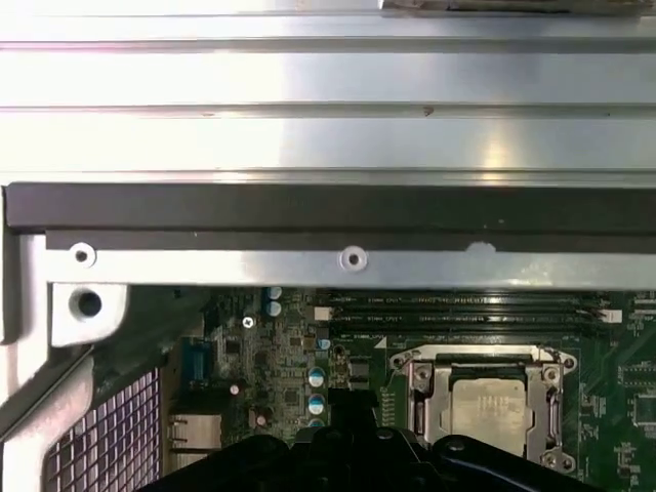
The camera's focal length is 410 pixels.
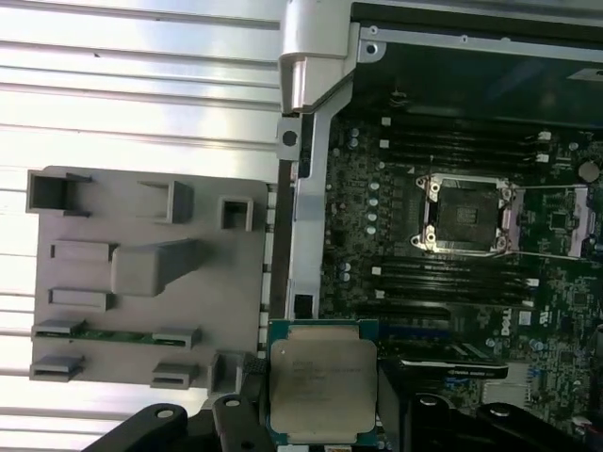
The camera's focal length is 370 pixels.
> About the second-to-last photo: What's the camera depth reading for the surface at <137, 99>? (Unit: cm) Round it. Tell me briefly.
Roughly 25 cm from the viewpoint.
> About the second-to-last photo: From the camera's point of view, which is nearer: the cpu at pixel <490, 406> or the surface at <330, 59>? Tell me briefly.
the cpu at pixel <490, 406>
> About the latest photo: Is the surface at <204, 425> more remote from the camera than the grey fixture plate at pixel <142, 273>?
No.
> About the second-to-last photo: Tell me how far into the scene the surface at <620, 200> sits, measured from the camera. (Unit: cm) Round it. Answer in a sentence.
Its depth is about 7 cm.
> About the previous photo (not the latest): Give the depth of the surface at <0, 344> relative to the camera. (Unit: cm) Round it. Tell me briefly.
Estimated at 7 cm.
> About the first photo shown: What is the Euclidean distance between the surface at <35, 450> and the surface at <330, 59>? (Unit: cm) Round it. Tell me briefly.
approx 24 cm
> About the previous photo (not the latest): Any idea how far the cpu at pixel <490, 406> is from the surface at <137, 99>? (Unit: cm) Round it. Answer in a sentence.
They're about 27 cm apart.
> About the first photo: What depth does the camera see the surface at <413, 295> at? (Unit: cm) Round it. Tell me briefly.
22 cm.
